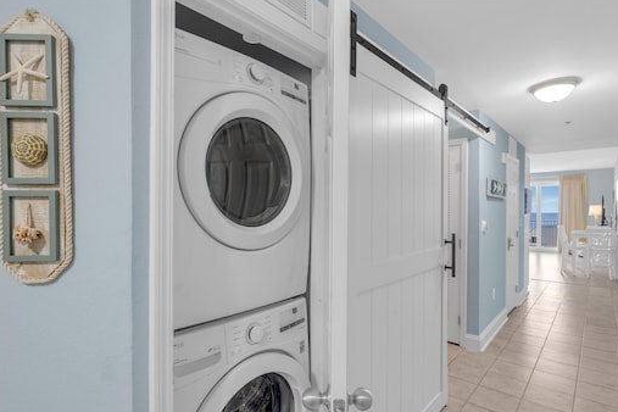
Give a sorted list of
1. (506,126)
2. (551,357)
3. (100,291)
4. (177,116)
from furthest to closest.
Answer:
(506,126)
(551,357)
(177,116)
(100,291)

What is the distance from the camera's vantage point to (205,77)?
1.03 metres

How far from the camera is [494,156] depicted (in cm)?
366

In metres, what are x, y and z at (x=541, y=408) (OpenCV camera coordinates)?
(1.56, 1.36, 2.17)

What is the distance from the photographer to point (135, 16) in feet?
2.73

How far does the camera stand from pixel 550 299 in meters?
4.90

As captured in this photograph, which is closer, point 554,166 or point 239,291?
point 239,291

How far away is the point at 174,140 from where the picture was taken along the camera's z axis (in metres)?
0.92

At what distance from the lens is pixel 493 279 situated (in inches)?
141

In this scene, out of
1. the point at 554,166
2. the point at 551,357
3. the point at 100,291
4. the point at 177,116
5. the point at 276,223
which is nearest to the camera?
the point at 100,291

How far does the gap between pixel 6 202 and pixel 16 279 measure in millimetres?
178

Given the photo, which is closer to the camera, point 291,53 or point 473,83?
point 291,53

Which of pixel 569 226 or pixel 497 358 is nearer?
pixel 497 358

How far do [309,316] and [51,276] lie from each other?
34.8 inches

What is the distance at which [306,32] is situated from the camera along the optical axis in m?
1.27

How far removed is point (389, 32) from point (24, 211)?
185cm

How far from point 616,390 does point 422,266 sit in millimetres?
1954

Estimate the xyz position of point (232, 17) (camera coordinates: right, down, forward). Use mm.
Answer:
(-236, -584, 1080)

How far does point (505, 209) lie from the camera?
4.00m

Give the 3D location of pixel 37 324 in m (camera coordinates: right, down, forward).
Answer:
(-0.63, 0.28, 0.80)

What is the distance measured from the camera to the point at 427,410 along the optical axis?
2.01 m

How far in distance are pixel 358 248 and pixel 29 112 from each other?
3.83 feet

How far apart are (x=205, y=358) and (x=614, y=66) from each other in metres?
3.09
